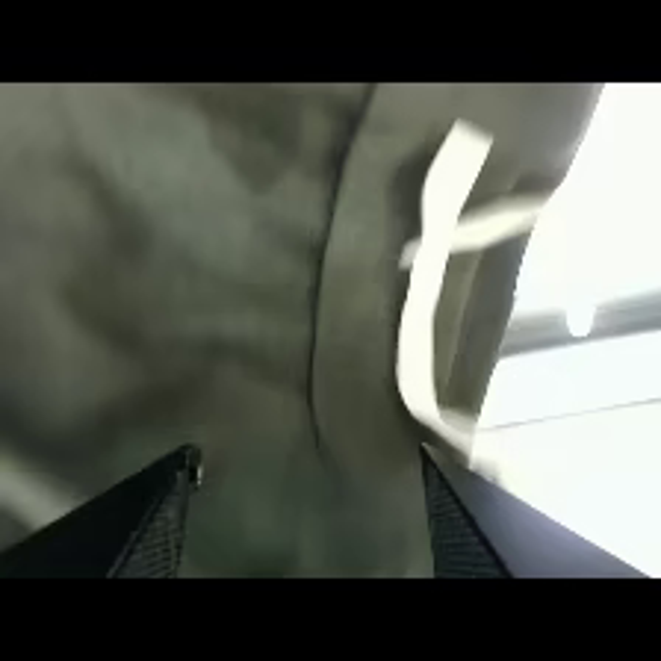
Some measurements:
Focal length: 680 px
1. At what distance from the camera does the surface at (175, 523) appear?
14.9 cm, roughly.
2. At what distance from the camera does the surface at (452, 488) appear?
13.9 cm, roughly.
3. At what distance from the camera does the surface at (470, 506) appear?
13.1 cm, roughly.
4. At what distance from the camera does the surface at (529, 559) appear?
10.9 cm, roughly.
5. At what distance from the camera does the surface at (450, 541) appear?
14.3 cm, roughly.
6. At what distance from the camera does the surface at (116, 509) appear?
12.5 cm, roughly.
